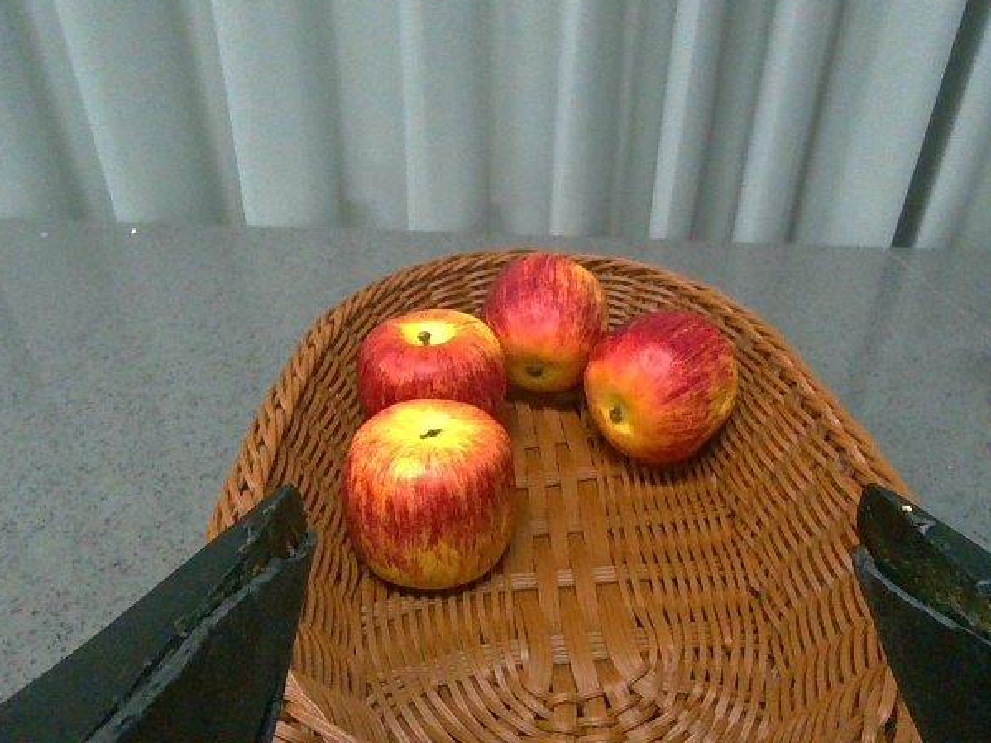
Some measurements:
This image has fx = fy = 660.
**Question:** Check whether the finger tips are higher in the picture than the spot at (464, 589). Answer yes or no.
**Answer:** Yes.

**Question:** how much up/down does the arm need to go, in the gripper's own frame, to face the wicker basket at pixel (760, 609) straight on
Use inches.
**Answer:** Looks like 5.6 inches down.

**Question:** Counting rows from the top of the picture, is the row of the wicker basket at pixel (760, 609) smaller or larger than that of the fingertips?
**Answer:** The row number is larger for the wicker basket at pixel (760, 609).

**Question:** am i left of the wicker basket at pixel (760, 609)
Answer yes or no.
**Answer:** Yes

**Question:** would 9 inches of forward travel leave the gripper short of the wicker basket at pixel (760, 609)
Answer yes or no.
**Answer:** No

